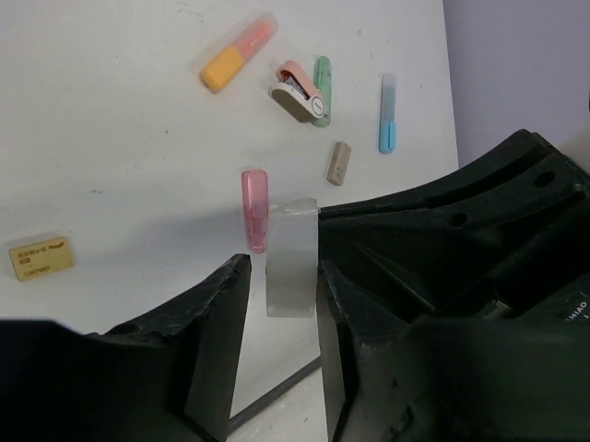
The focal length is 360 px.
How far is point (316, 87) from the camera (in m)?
0.426
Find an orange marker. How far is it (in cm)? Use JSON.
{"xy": [230, 60], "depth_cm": 33.2}
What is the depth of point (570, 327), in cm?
3.4
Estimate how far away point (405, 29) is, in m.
0.581
